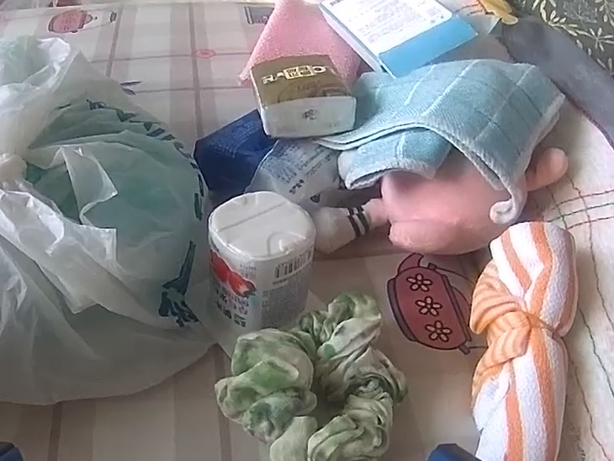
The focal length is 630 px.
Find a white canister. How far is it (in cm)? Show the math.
Position in the image: (261, 270)
Edges: (210, 262), (310, 262)
Span in the image = 310 - 210 = 100 px
Actual span ~ 4.7 cm
Distance from the camera = focal length * actual span / span in the image = 630 * 4.7 / 100 = 29.6 cm
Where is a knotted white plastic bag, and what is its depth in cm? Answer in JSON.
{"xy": [29, 245], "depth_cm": 25.9}
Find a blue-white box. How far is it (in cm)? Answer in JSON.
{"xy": [395, 13], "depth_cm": 41.8}
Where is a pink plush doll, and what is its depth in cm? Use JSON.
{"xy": [458, 211], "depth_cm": 31.1}
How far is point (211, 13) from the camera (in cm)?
64.3
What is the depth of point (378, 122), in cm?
33.9
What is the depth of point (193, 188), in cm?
31.8
